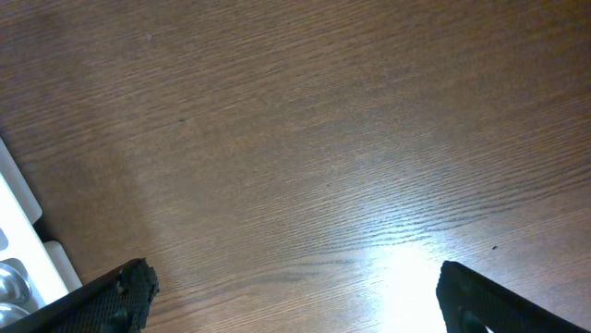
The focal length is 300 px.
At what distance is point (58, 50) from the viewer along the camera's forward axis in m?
0.226

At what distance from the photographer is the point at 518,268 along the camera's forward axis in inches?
11.71

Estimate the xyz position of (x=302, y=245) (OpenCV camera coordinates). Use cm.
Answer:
(0.9, 7.3, 27.5)

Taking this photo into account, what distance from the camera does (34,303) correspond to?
9.86 inches

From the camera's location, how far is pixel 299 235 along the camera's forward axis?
0.272 metres

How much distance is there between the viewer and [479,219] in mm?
282

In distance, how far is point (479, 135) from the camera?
10.41 inches

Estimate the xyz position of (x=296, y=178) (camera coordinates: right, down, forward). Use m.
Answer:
(0.004, 0.012, 0.261)

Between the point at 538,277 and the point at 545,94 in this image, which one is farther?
the point at 538,277

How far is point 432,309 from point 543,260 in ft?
0.397

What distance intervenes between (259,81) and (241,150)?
5.8 cm

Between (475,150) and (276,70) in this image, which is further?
(475,150)

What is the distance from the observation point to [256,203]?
0.862ft

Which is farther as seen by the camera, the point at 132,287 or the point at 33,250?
the point at 33,250

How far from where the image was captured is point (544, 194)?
0.924 ft

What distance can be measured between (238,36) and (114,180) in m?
0.157

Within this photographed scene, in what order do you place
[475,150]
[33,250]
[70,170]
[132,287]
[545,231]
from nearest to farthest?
[132,287], [33,250], [70,170], [475,150], [545,231]

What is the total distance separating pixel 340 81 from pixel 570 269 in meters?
0.304

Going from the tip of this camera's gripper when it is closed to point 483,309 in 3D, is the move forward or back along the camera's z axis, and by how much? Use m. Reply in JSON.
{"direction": "back", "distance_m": 0.022}

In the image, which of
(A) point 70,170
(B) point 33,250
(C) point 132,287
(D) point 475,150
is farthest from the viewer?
(D) point 475,150

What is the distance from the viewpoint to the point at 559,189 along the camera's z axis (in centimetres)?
28.2

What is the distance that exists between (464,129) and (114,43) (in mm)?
295

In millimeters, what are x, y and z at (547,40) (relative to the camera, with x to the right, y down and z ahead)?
(214, -105, 250)

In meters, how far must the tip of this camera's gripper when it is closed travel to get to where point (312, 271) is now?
0.198

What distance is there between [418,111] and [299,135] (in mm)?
104

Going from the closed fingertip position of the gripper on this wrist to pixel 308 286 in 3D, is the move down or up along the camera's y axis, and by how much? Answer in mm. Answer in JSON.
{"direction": "down", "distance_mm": 80}

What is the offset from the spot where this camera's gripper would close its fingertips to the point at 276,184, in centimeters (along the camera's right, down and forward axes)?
(-1.4, -1.8, 16.6)
